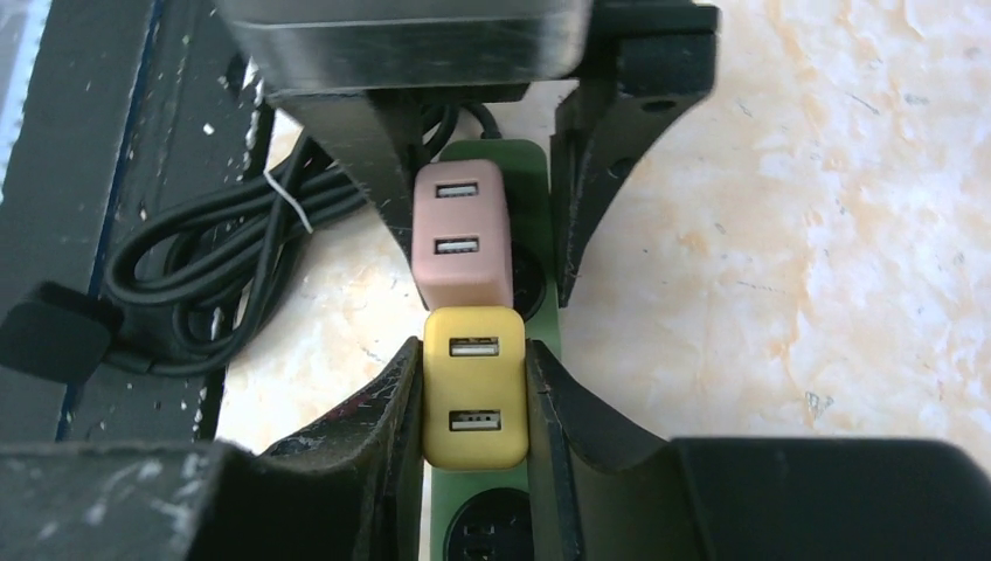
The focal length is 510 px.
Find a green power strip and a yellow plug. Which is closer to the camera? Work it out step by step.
Green power strip: at (518, 157), depth ≈ 20.1 cm
Yellow plug: at (476, 435), depth ≈ 12.0 cm
Depths: 12.0 < 20.1
Answer: yellow plug
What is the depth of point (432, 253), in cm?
12.8
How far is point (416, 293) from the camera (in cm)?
23.5
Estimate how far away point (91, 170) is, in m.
0.243
